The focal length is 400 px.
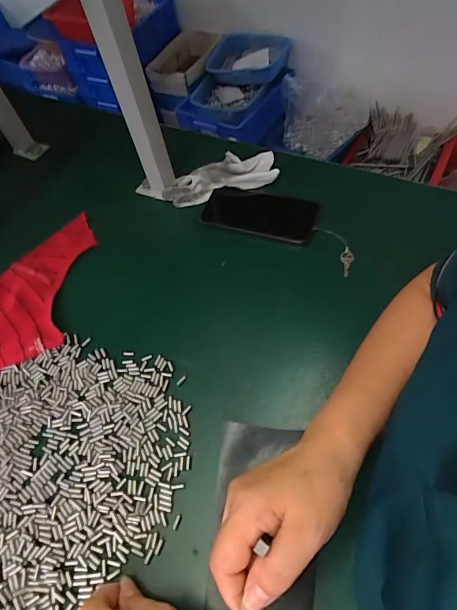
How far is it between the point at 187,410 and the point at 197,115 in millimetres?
1335

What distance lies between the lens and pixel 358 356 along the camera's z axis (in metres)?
0.365

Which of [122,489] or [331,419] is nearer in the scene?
[331,419]

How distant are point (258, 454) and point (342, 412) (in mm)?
126

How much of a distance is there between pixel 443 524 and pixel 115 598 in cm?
28.5

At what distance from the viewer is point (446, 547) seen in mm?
203

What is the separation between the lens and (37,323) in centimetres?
51.9

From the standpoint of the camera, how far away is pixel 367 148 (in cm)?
144.5

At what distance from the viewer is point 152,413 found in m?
0.439

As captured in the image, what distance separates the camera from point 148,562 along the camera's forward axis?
0.367 meters

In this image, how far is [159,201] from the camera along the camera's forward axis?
0.608m

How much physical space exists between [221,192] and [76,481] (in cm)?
42.5

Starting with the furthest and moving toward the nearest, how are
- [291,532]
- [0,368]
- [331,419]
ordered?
[0,368]
[331,419]
[291,532]

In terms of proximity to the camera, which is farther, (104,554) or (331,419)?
(104,554)

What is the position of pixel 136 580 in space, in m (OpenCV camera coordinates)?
(-0.084, 0.251, 0.361)

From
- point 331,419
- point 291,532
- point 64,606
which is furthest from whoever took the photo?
point 64,606

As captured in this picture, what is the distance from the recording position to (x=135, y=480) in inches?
15.96

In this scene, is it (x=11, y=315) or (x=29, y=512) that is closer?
(x=29, y=512)

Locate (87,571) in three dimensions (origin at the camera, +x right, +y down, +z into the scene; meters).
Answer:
(-0.131, 0.247, 0.369)

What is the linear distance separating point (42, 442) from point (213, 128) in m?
1.227

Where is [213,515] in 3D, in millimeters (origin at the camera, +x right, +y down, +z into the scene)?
(-15, 203, 383)

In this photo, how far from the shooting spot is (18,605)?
361 millimetres

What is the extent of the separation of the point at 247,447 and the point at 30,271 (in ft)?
1.235
